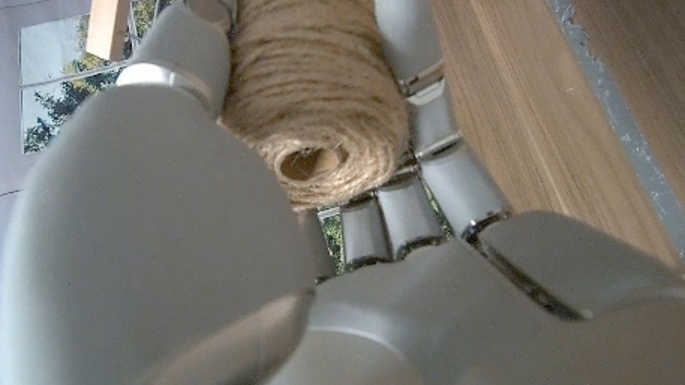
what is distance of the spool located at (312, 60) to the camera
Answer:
Roughly 93 millimetres.
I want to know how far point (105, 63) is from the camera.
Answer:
Maybe 539 millimetres.
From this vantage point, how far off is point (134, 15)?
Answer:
I'd say 565 millimetres.
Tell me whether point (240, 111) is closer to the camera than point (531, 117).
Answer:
yep
